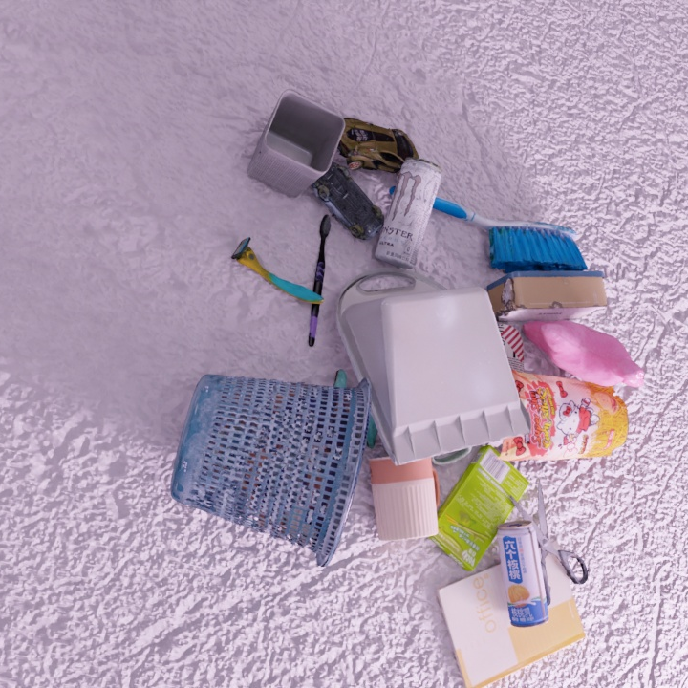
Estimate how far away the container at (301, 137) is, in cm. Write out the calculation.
Edges: (318, 105), (275, 191)
Real size ≈ 12.6 cm
Size in the image = √((318 − 275)² + (191 − 105)²) = 96 px
Focal length ≈ 880 px
Distance = focal length × real size / size in the image = 880 × 12.6 / 96 = 115.5 cm
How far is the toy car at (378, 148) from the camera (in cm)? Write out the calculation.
Edges: (339, 140), (418, 157)
Real size ≈ 11.4 cm
Size in the image = √((418 − 339)² + (157 − 140)²) = 81 px
Distance = focal length × real size / size in the image = 880 × 11.4 / 81 = 123.9 cm
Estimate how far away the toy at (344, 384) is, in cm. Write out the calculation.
Edges: (336, 371), (375, 444)
Real size ≈ 11.0 cm
Size in the image = √((375 − 336)² + (444 − 371)²) = 83 px
Distance = focal length × real size / size in the image = 880 × 11.0 / 83 = 116.6 cm
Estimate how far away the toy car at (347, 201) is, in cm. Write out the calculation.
Edges: (323, 174), (376, 235)
Real size ≈ 11.2 cm
Size in the image = √((376 − 323)² + (235 − 174)²) = 81 px
Distance = focal length × real size / size in the image = 880 × 11.2 / 81 = 121.7 cm
